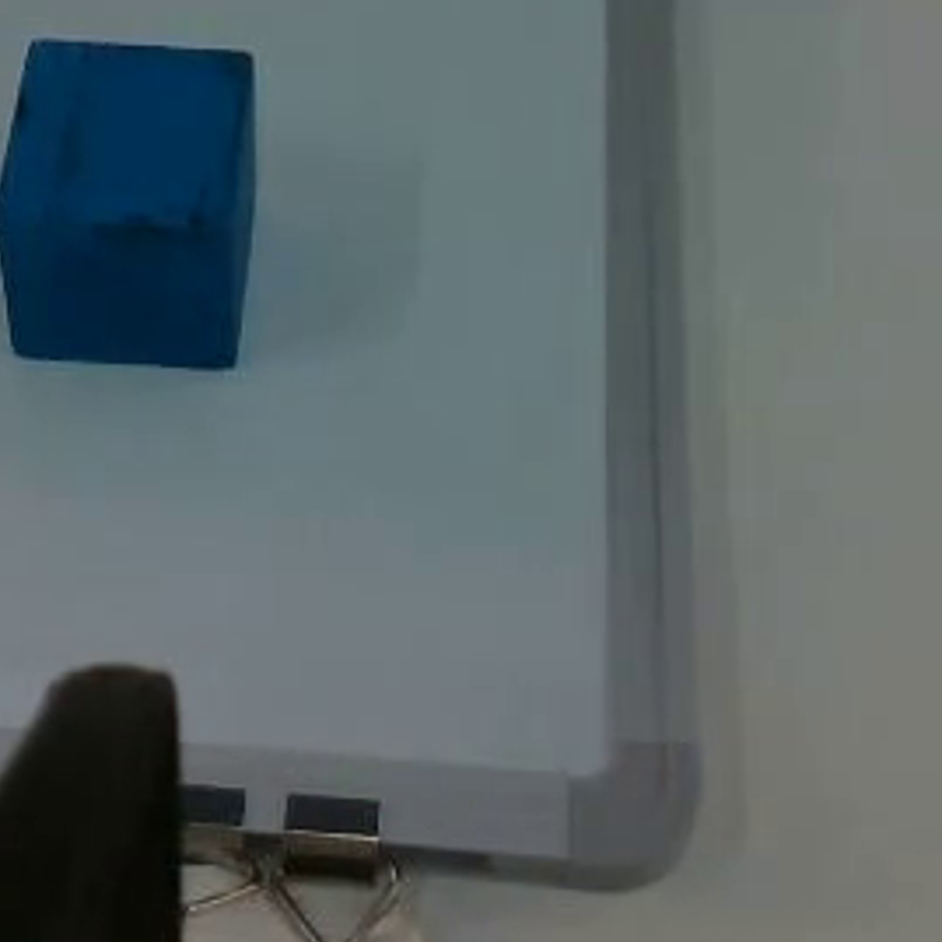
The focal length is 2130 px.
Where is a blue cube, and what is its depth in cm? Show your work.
Position in the image: (127, 173)
Edges: (115, 363), (136, 45)
Size in the image = √((136 − 115)² + (363 − 45)²) = 319 px
Physical size ≈ 6.8 cm
Depth = focal length × physical size / size in the image = 2130 × 6.8 / 319 = 45.4 cm
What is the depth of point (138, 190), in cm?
42.1
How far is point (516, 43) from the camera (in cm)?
51.2
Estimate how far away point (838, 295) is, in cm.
46.8
